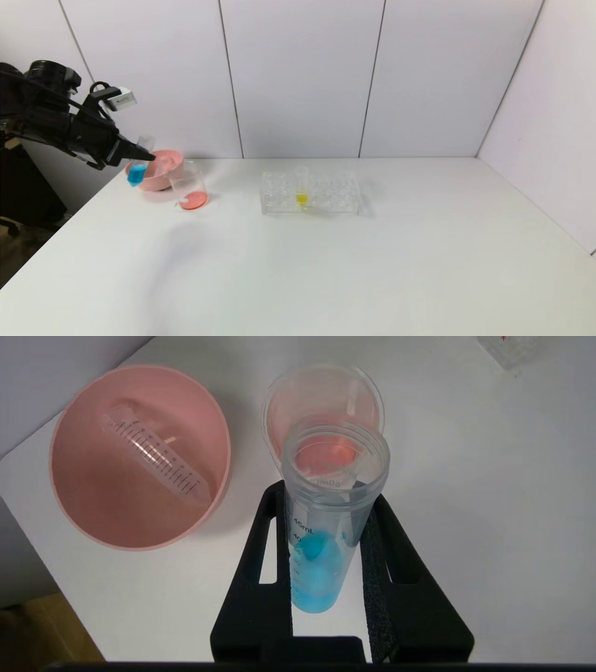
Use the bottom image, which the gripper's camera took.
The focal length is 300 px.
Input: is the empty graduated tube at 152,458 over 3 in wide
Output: nope
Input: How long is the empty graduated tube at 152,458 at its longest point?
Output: 4.3 in
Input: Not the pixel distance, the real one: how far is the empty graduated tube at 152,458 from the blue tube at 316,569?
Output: 7.8 in
